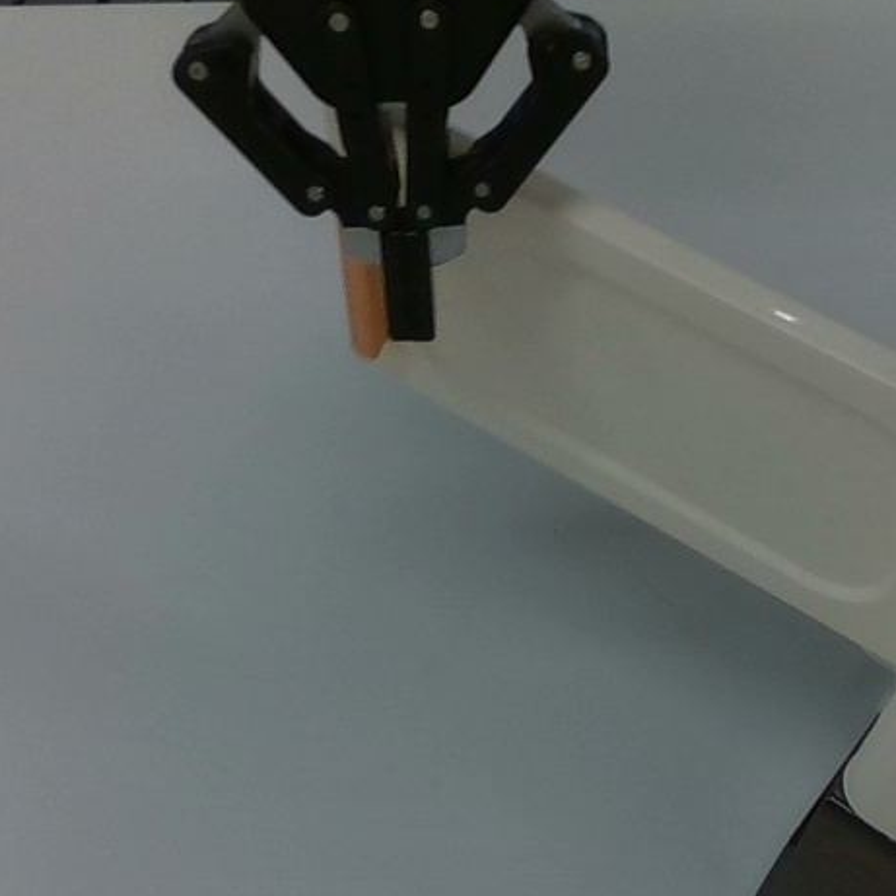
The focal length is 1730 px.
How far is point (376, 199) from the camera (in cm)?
51.8
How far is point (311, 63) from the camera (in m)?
0.497
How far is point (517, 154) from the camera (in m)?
0.509
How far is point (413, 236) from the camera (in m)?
0.526
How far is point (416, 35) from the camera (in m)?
0.483
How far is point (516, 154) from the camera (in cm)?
50.9
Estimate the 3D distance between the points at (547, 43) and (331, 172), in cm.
7.5
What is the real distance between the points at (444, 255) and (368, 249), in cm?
2.3
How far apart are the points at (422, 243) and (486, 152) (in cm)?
3.6
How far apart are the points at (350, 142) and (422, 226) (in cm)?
3.4
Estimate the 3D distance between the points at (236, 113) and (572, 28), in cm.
10.0
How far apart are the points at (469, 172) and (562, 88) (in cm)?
3.9
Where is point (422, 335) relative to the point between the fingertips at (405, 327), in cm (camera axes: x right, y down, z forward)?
0.6, 0.4, -1.0
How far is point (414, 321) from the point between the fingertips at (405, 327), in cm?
1.4
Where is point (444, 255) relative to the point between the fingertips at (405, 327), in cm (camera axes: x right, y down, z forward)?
1.3, -1.8, -2.1
